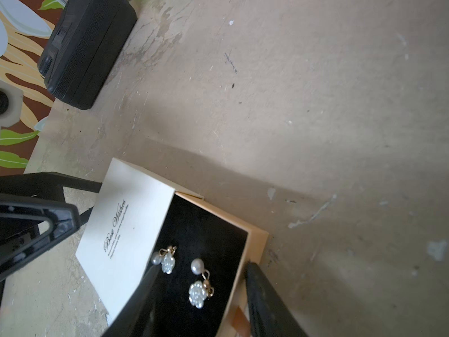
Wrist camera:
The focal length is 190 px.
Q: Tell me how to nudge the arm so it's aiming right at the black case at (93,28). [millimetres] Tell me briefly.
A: Adjust 171 millimetres left and 137 millimetres up.
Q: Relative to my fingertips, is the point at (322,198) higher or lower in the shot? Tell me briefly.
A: In the shot, the point at (322,198) appears higher than the fingertips.
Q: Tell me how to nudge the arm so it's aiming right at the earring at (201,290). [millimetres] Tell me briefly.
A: Adjust 1 millimetre left and 12 millimetres down.
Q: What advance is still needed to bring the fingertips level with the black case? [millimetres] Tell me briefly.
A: Close to 287 millimetres.
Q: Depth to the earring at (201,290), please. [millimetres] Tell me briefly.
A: Close to 101 millimetres.
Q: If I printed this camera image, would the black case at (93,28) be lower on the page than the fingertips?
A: No.
